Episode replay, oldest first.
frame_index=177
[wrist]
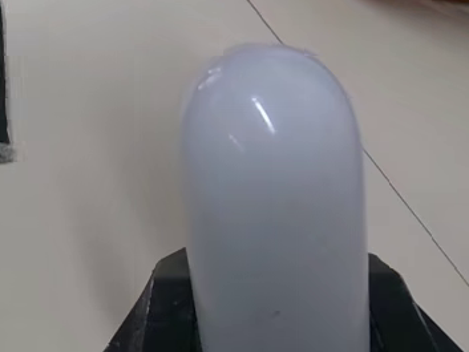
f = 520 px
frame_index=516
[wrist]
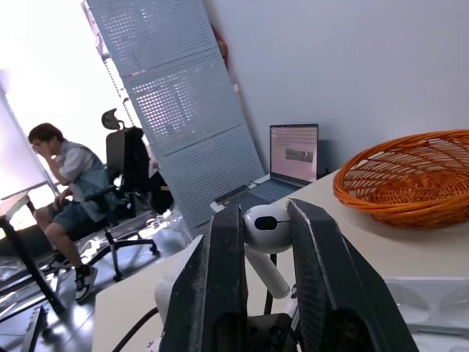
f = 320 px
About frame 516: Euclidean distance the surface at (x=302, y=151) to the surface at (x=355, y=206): 57.6 centimetres.
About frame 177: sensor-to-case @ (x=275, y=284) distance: 5.9 centimetres.
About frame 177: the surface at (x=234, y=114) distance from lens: 6.2 centimetres.
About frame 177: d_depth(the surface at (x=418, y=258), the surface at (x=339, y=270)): 20.3 centimetres.
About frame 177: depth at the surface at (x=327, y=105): 6.5 centimetres.
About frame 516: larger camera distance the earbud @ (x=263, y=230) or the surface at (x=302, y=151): The surface at (x=302, y=151).
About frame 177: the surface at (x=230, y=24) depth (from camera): 37.8 centimetres.
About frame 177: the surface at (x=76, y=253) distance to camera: 23.3 centimetres.
